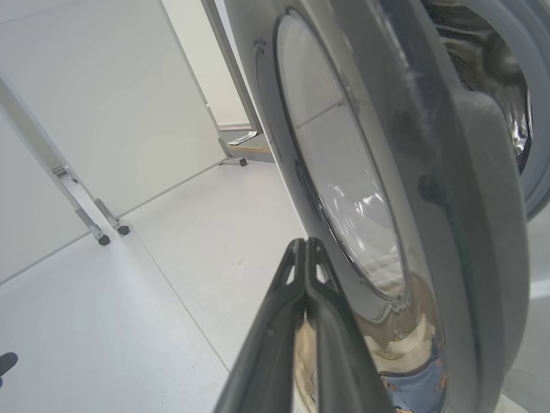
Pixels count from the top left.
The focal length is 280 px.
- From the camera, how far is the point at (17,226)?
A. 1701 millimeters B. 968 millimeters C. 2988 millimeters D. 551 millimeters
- A
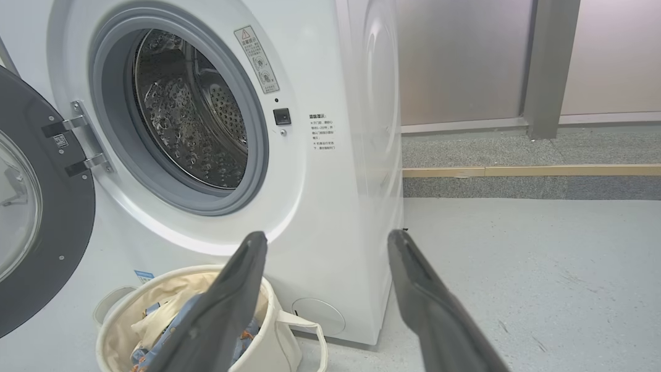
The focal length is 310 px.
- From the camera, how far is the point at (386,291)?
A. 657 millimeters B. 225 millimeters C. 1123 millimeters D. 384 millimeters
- A
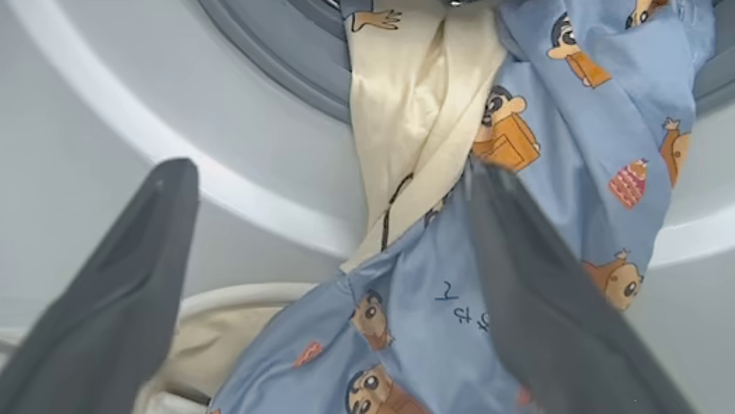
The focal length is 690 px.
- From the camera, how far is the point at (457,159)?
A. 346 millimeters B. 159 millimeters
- A
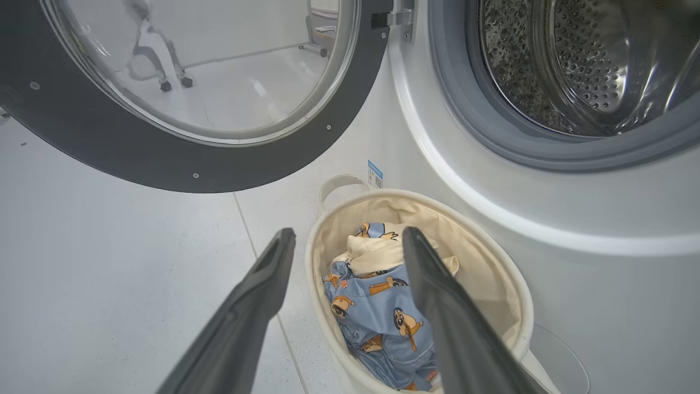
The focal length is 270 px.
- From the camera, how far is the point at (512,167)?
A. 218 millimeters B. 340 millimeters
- B
